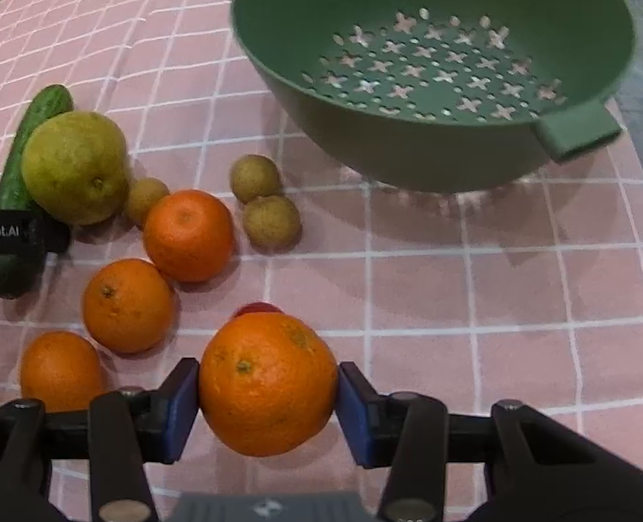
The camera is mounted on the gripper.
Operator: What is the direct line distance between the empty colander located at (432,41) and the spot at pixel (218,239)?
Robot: Close to 19.4 cm.
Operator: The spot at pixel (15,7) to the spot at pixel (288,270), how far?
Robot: Around 51.6 cm.
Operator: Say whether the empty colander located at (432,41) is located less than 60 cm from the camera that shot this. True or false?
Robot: true
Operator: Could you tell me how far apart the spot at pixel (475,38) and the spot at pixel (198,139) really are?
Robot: I'd say 19.0 cm.
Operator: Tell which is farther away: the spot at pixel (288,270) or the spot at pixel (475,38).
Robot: The spot at pixel (475,38) is more distant.
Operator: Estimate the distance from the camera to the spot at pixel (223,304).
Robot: That's 22.7 cm.
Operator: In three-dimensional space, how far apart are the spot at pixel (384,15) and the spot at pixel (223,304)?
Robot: Roughly 21.3 cm.
